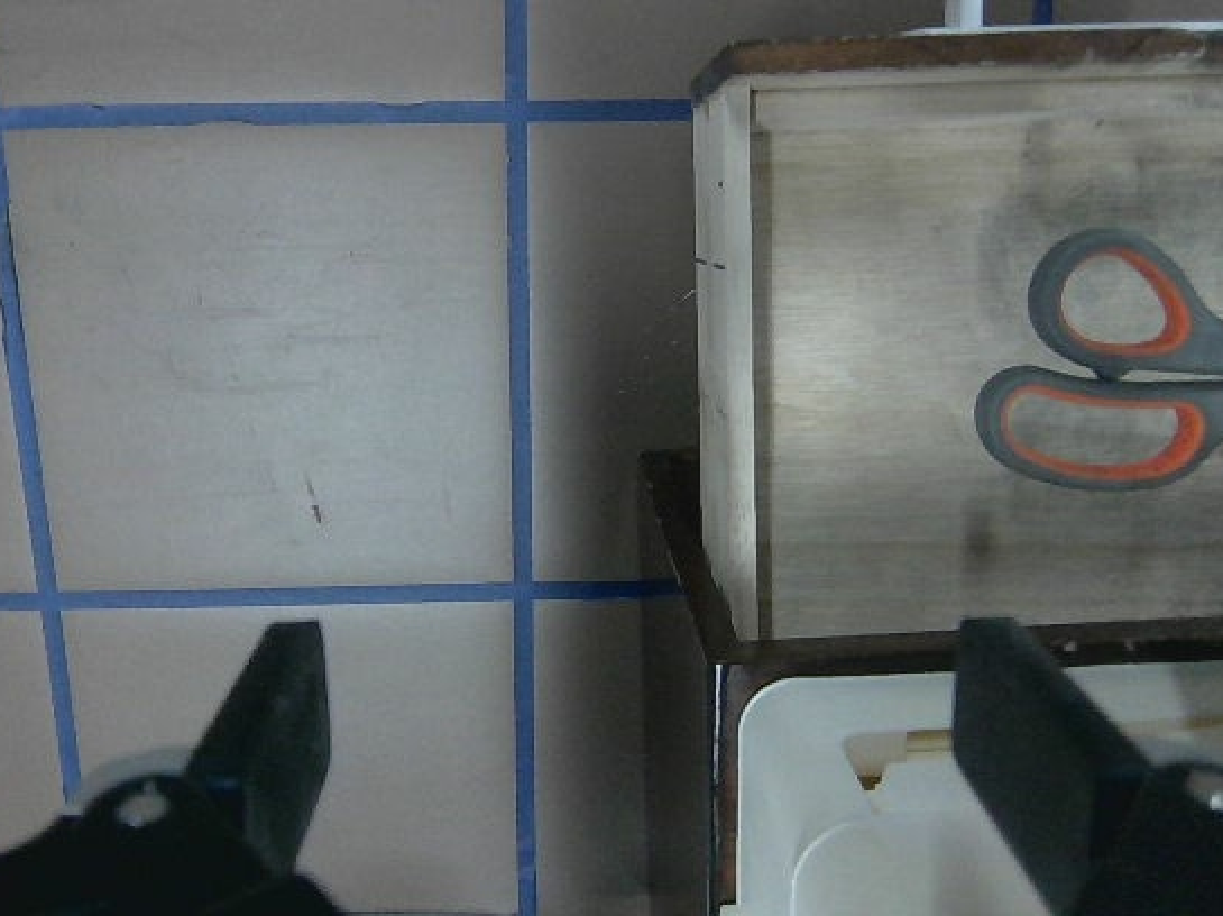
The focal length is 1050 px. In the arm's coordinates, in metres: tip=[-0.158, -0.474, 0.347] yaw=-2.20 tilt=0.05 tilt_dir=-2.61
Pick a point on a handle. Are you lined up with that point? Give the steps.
Handle: pixel (1192, 342)
Where the gripper would land: (575, 295)
Error right in the picture: about 0.217 m
Error up in the picture: about -0.003 m
Picture right, in the arm's axes = (cos(yaw), sin(yaw)) = (cos(-2.20), sin(-2.20)) = (-0.589, -0.808)
Picture up, in the arm's axes = (-sin(yaw), cos(yaw)) = (0.808, -0.589)
Move = error right * picture right + error up * picture up = 0.217 * (-0.589, -0.808) + (-0.003) * (0.808, -0.589) = (-0.130, -0.174) m
New position = tip + move = (-0.158, -0.474) + (-0.130, -0.174) = (-0.288, -0.648) m
Distance to move = sqrt((-0.130)^2 + (-0.174)^2) = 0.217 m
Lined up (within 0.02 m)? 0.217 >= 0.02, so no
